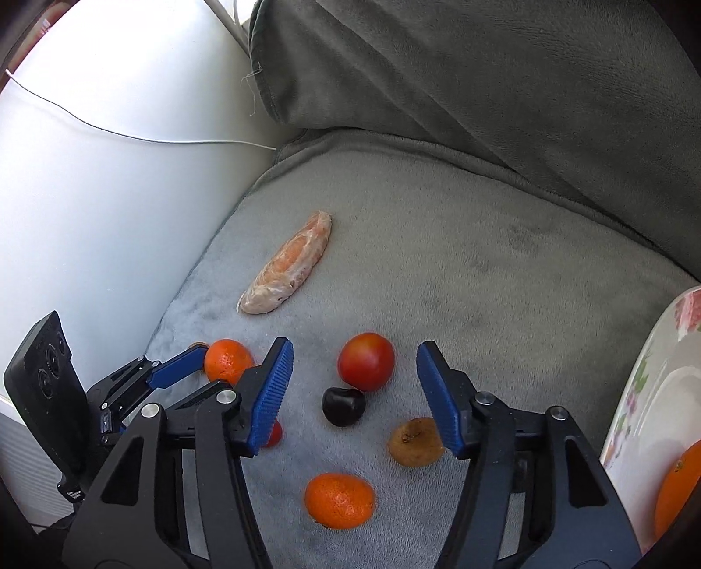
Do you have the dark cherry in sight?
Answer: Yes
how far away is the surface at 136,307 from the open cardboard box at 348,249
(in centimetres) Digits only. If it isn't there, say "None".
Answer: None
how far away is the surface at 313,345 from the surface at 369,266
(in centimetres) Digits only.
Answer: 6.8
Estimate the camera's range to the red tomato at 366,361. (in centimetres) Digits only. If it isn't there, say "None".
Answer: 13.7
